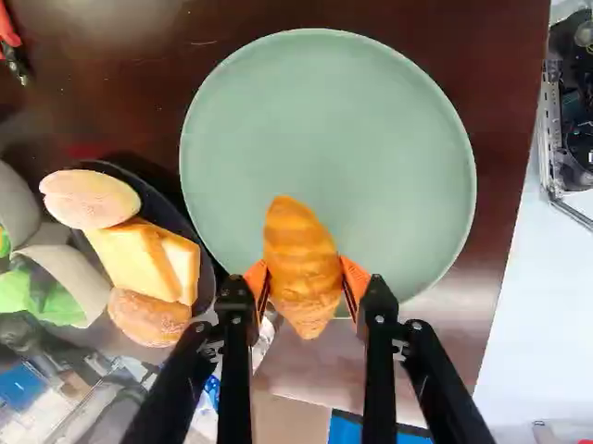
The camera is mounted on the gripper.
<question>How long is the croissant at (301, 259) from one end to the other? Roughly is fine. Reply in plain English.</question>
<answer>The object referred to as the croissant at (301, 259) is roughly 11 cm long.</answer>
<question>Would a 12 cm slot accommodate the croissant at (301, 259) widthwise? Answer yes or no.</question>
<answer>Yes</answer>
